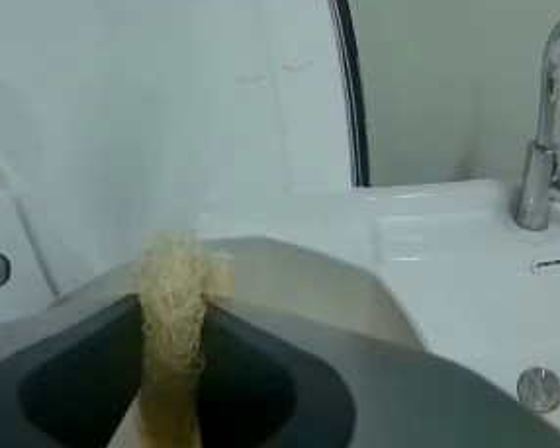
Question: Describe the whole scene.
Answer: A gripper with dark pads holds a pale yellow, fibrous piece in the foreground. Behind it are white, glossy surfaces, with a white sink and a chrome faucet on the right. A dark-edged strip runs down to the sink's back edge, near what looks like a mirror.

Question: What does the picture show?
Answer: A gripper holds a tan, fibrous object, possibly a loofah, near a white sink with a chrome faucet.

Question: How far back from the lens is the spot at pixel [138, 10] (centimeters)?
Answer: 37.8

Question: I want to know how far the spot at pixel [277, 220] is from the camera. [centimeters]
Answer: 48.6

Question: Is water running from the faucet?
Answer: No, no water is visible running from the faucet.

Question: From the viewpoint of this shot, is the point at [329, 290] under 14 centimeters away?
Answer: No

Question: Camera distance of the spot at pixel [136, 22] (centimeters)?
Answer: 39.1

